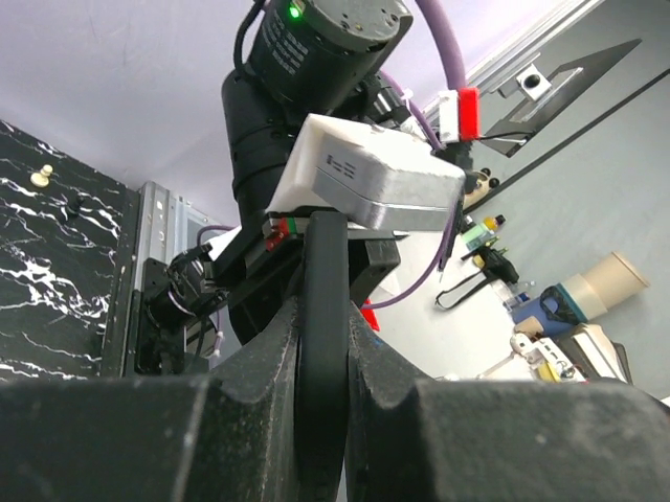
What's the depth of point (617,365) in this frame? 73.8 inches
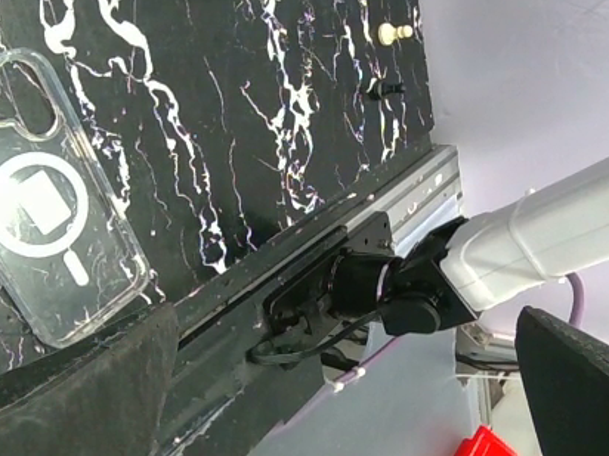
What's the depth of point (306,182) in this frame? 20.0 inches
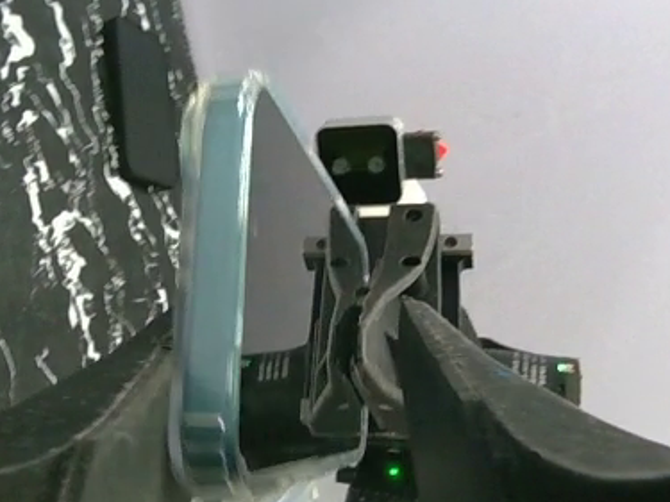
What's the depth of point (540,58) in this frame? 25.2 inches
